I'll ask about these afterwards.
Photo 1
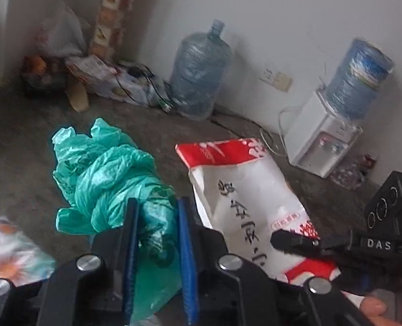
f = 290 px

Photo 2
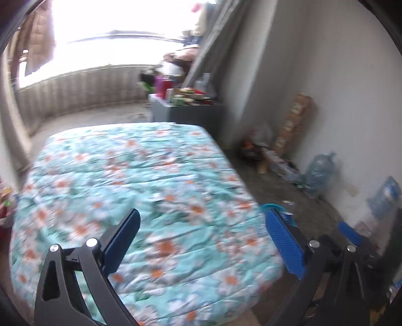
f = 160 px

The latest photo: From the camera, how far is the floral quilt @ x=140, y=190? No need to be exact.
About 0.3 meters
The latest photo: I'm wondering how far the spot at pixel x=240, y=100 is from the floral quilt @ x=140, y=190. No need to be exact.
About 1.3 meters
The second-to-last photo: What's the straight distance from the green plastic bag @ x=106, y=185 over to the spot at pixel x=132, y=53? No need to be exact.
About 1.6 meters
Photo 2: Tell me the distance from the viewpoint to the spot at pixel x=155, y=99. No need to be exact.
About 1.1 meters
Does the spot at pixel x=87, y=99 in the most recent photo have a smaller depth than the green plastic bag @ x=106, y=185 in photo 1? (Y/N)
N
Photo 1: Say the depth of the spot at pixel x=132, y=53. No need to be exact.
About 1.6 meters
